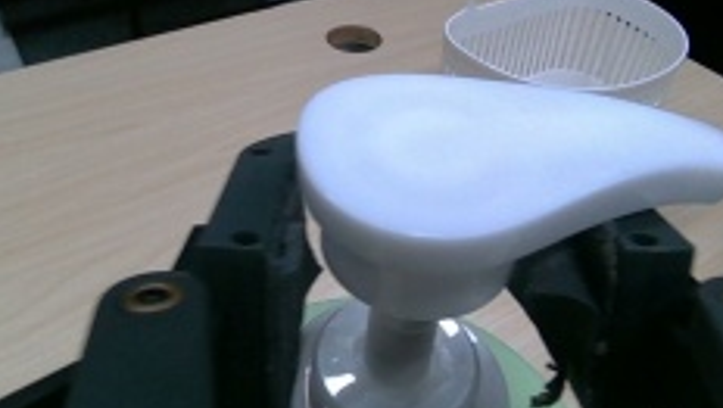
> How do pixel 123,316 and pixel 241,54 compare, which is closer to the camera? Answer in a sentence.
Of pixel 123,316 and pixel 241,54, the one in front from the camera's view is pixel 123,316.
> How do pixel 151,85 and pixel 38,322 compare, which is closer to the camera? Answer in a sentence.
Of pixel 151,85 and pixel 38,322, the one in front from the camera's view is pixel 38,322.
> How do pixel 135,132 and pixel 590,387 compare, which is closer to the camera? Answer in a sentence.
Of pixel 135,132 and pixel 590,387, the one in front from the camera's view is pixel 590,387.
